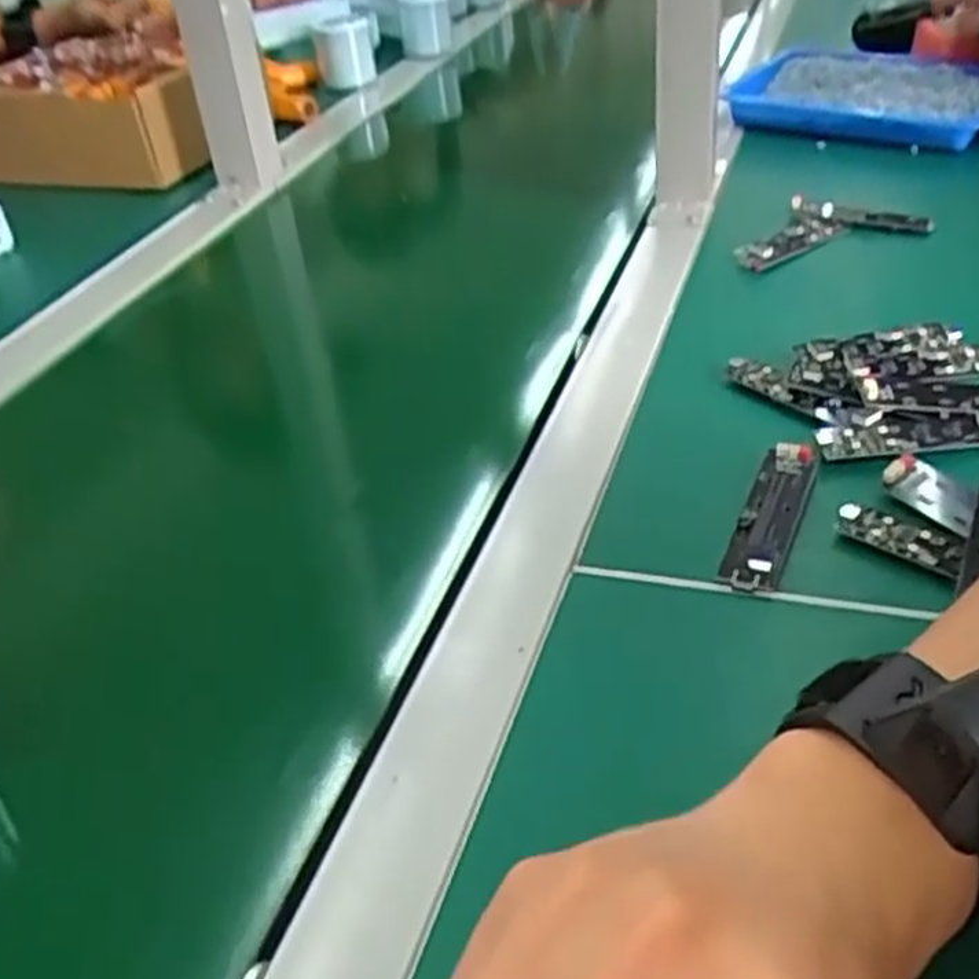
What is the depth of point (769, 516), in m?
0.421
